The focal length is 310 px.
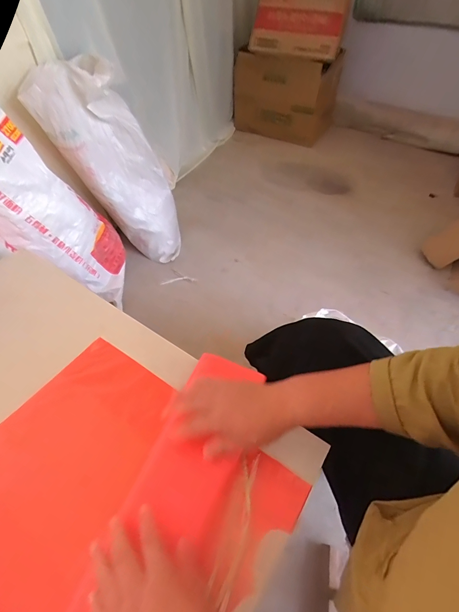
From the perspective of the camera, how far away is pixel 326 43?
1213 millimetres

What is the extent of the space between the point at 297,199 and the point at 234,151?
18.52 inches

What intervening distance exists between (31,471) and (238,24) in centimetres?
213.0

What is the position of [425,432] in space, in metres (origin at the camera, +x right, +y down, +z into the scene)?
(0.221, 0.143, 0.351)

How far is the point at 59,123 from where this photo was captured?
0.851 m

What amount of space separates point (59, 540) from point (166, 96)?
5.630ft

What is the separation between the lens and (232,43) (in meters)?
1.665

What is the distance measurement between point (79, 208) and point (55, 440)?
69.8cm

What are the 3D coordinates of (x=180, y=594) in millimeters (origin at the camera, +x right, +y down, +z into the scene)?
(-45, 265, 287)

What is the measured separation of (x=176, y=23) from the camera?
4.422 ft

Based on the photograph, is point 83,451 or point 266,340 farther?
point 266,340

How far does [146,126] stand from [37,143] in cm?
64.9

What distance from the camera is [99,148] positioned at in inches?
36.98

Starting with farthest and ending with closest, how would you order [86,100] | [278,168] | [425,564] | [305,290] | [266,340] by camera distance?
1. [278,168]
2. [305,290]
3. [86,100]
4. [266,340]
5. [425,564]

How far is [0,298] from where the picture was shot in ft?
2.156

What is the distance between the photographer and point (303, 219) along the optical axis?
5.074 ft

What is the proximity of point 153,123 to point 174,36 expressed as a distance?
35.7 centimetres

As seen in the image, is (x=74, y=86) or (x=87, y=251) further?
(x=87, y=251)

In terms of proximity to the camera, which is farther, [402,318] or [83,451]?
[402,318]

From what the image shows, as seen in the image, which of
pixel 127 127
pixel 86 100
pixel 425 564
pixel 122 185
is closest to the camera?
pixel 425 564

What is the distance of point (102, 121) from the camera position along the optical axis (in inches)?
35.48

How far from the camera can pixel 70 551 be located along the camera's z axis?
0.406m

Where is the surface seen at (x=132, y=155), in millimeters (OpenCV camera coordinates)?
(-313, -488, 1005)
